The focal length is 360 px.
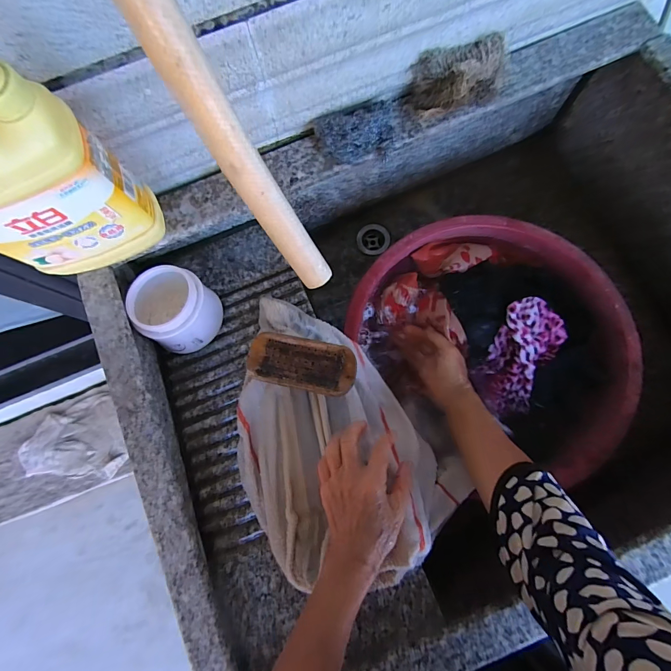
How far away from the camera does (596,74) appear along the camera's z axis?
52.5 cm

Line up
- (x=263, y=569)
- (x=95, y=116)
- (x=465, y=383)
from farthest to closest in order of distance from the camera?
(x=465, y=383) > (x=263, y=569) > (x=95, y=116)

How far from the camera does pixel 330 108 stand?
16.60 inches

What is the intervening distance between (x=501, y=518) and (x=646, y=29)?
617mm

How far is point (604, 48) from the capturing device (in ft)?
1.478

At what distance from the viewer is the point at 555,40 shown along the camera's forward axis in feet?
1.502

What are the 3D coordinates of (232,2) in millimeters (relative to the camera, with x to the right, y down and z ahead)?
(-85, -275, 296)

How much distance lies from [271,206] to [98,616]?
1.431 m

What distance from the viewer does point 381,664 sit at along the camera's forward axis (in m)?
0.337

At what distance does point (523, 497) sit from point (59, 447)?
1193mm

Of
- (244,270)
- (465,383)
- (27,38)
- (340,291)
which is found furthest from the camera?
(340,291)

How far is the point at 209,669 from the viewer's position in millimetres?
341

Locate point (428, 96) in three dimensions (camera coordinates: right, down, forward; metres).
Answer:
(0.112, -0.288, 0.433)

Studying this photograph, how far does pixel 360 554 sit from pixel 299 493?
105 mm

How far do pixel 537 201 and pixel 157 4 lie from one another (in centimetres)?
63.3

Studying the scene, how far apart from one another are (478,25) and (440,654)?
649 millimetres

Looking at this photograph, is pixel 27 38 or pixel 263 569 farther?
pixel 263 569

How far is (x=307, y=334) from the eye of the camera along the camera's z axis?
0.462 m

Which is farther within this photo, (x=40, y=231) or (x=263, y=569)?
(x=263, y=569)

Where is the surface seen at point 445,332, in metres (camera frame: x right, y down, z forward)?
(0.151, -0.004, 0.493)

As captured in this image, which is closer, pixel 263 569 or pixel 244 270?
pixel 263 569

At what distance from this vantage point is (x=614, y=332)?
47.0 centimetres

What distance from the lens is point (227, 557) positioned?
0.405 m
